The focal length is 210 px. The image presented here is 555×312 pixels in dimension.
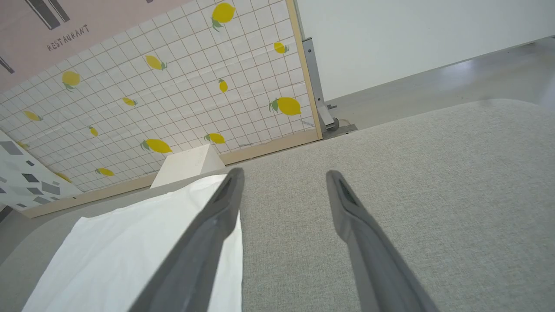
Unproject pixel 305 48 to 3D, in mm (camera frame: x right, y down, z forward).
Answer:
(108, -428, 849)

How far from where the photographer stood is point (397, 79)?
96.5cm

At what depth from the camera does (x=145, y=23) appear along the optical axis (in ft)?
2.10

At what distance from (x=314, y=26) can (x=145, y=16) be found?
0.58m

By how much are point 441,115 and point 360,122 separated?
623 mm

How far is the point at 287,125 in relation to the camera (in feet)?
2.94

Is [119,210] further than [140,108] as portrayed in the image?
No

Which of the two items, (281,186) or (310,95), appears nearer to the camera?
(281,186)

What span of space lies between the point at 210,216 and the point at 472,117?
40.4cm

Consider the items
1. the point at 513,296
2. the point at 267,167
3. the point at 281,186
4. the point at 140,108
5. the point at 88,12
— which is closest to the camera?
the point at 513,296

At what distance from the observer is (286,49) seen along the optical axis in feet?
2.31

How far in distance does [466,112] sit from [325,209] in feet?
0.92

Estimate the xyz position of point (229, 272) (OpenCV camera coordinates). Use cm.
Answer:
(-5.4, 12.7, 23.2)

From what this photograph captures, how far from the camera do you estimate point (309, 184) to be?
11.79 inches

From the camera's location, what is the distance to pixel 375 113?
3.173 ft

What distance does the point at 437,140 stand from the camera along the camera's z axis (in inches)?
11.69

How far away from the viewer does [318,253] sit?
223mm

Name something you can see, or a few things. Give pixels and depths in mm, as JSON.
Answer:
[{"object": "white box", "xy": [187, 167], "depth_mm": 856}, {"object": "lemon-patterned panel", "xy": [195, 86], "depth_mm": 775}]
